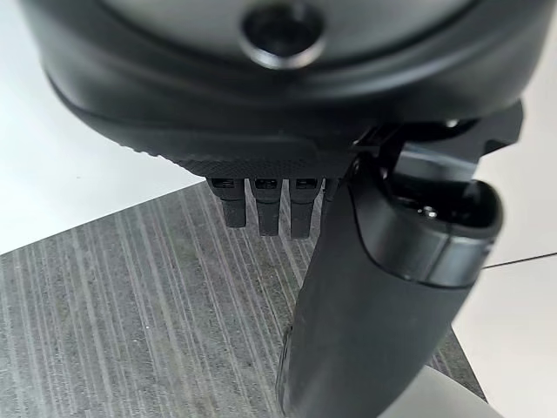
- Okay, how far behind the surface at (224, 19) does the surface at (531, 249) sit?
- Roughly 28 cm farther from the camera.
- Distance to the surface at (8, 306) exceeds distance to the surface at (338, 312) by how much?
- 49 cm more distance.
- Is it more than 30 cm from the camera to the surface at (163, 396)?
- Yes
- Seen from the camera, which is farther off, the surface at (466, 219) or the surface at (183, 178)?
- I think the surface at (183, 178).
